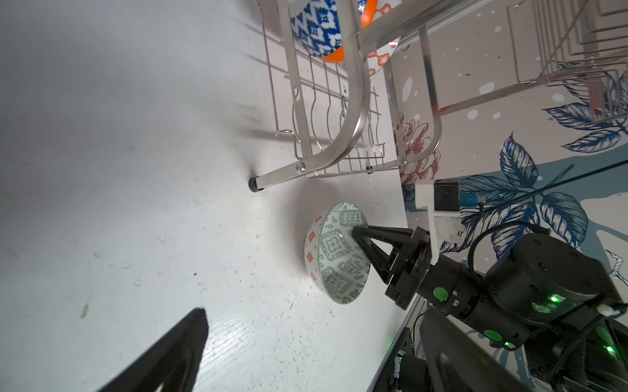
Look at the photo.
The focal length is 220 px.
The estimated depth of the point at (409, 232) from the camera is 295 millimeters.
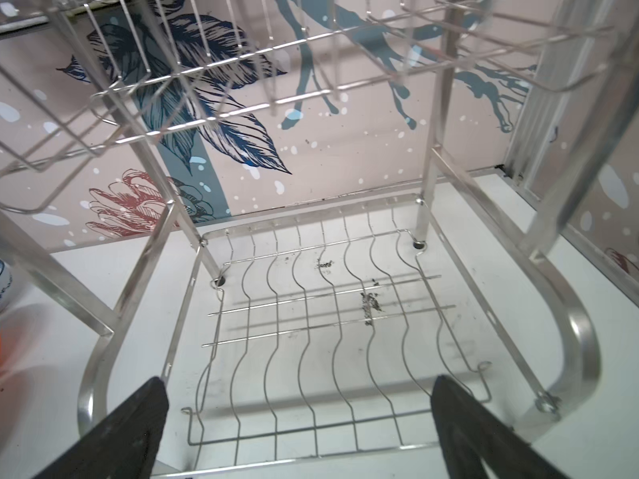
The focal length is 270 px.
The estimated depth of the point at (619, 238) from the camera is 405 millimeters.
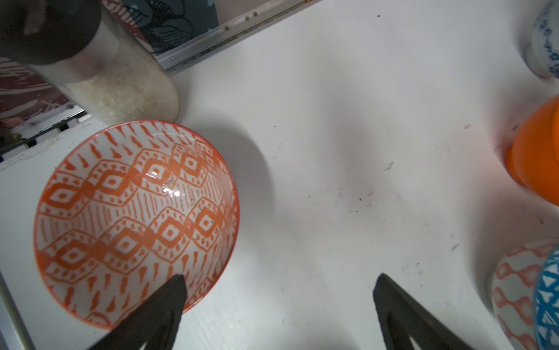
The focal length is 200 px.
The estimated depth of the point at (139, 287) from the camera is 136 millimeters.
